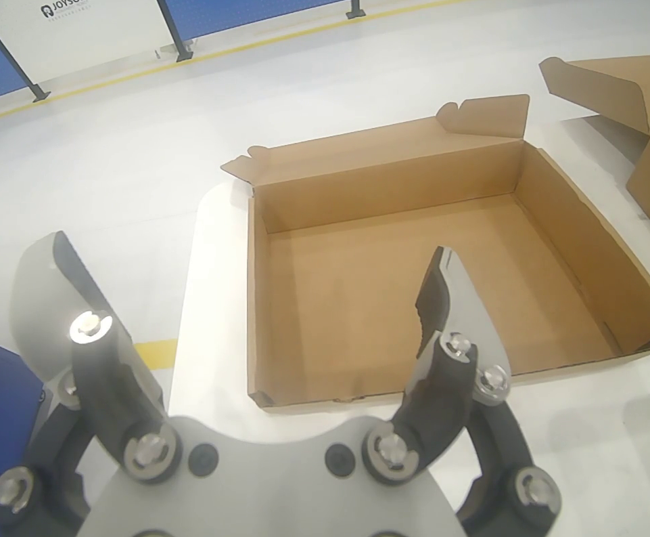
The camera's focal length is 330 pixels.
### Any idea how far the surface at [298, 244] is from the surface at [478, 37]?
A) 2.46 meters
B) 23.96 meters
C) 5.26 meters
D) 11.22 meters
A

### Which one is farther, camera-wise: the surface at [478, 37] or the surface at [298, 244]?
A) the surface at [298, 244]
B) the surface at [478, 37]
B

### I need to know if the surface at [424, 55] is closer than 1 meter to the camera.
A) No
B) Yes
A

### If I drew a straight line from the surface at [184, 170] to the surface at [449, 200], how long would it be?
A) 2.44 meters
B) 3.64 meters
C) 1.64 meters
C

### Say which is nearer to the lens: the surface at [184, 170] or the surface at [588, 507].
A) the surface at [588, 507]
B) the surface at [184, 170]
A

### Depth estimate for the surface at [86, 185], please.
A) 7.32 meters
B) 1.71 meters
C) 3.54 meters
B

